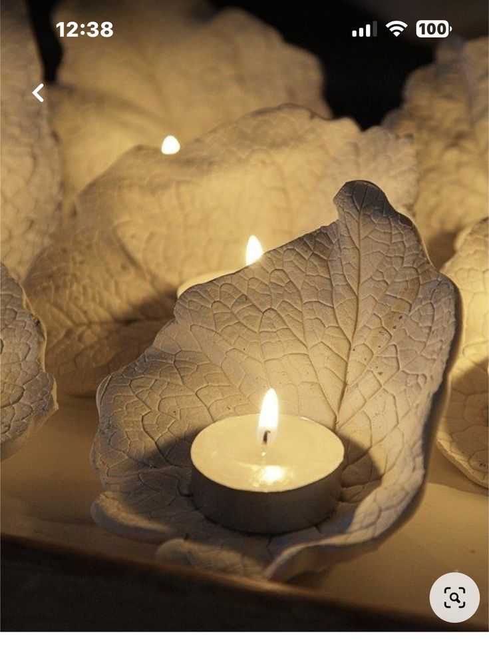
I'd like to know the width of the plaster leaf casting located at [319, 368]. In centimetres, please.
Close to 10.8 cm.
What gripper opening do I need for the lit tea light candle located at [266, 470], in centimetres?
Something like 3.7 cm.
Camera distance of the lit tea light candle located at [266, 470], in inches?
Close to 14.2 in.
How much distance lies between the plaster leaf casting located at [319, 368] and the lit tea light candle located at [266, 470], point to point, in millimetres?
Around 41 mm, point to point.
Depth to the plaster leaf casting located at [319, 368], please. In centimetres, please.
It's about 38.9 cm away.
